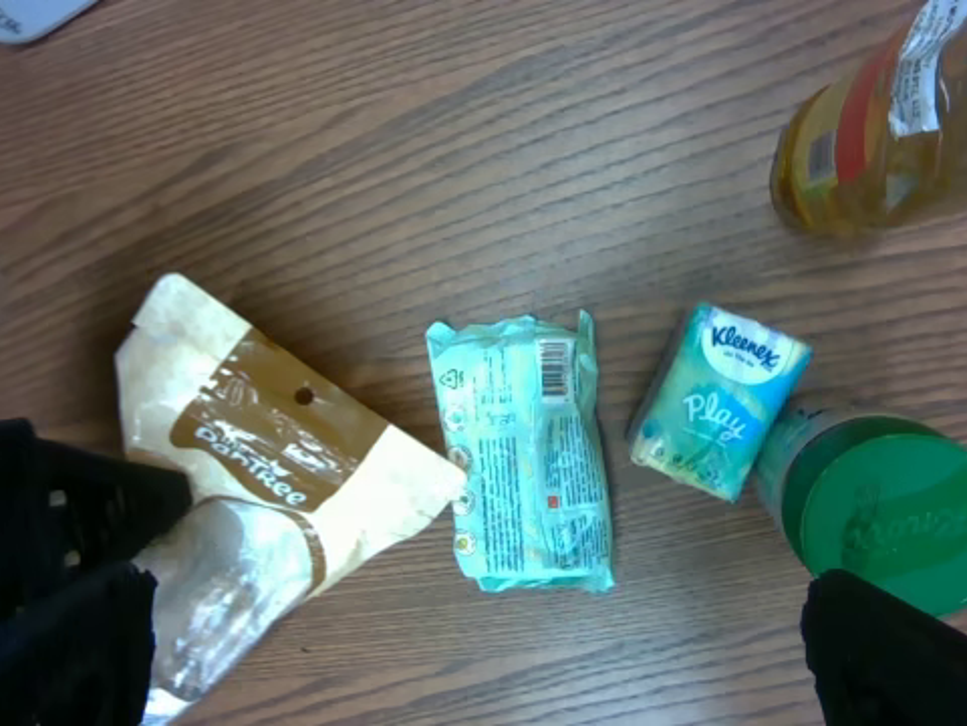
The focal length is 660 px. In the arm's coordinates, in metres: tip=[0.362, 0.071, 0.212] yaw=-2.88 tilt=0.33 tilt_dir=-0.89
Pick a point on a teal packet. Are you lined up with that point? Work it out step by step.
Teal packet: pixel (514, 366)
Spot straight below the gripper: (558, 383)
Error right in the picture ≈ -0.020 m
Error up in the picture ≈ 0.007 m
Picture right, in the arm's axes = (cos(yaw), sin(yaw)) = (cos(-2.88), sin(-2.88)) = (-0.966, -0.259)
Picture up, in the arm's axes = (-sin(yaw), cos(yaw)) = (0.259, -0.966)
Move = error right · picture right + error up · picture up = -0.020 · (-0.966, -0.259) + 0.007 · (0.259, -0.966) = (0.021, -0.002) m
Target = tip + move = (0.362, 0.071) + (0.021, -0.002) = (0.383, 0.069) m
Distance to move = √(0.021² + (-0.002)²) = 0.021 m
Lined up (within 0.02 m)? 0.021 ≥ 0.02, so no
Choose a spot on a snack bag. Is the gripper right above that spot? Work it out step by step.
Snack bag: pixel (319, 485)
Spot straight below the gripper: (558, 383)
Error right in the picture ≈ -0.104 m
Error up in the picture ≈ -0.046 m
Picture right, in the arm's axes = (cos(yaw), sin(yaw)) = (cos(-2.88), sin(-2.88)) = (-0.966, -0.259)
Picture up, in the arm's axes = (-sin(yaw), cos(yaw)) = (0.259, -0.966)
Move = error right · picture right + error up · picture up = -0.104 · (-0.966, -0.259) + (-0.046) · (0.259, -0.966) = (0.089, 0.071) m
Target = tip + move = (0.362, 0.071) + (0.089, 0.071) = (0.451, 0.142) m
Distance to move = √(0.089² + 0.071²) = 0.114 m
Lined up (within 0.02 m)? 0.114 ≥ 0.02, so no
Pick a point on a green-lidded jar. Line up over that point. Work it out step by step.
Green-lidded jar: pixel (887, 503)
Spot straight below the gripper: (558, 383)
Error right in the picture ≈ 0.112 m
Error up in the picture ≈ -0.026 m
Picture right, in the arm's axes = (cos(yaw), sin(yaw)) = (cos(-2.88), sin(-2.88)) = (-0.966, -0.259)
Picture up, in the arm's axes = (-sin(yaw), cos(yaw)) = (0.259, -0.966)
Move = error right · picture right + error up · picture up = 0.112 · (-0.966, -0.259) + (-0.026) · (0.259, -0.966) = (-0.115, -0.004) m
Target = tip + move = (0.362, 0.071) + (-0.115, -0.004) = (0.247, 0.067) m
Distance to move = √((-0.115)² + (-0.004)²) = 0.115 m
Lined up before moving (within 0.02 m)? 0.115 ≥ 0.02, so no
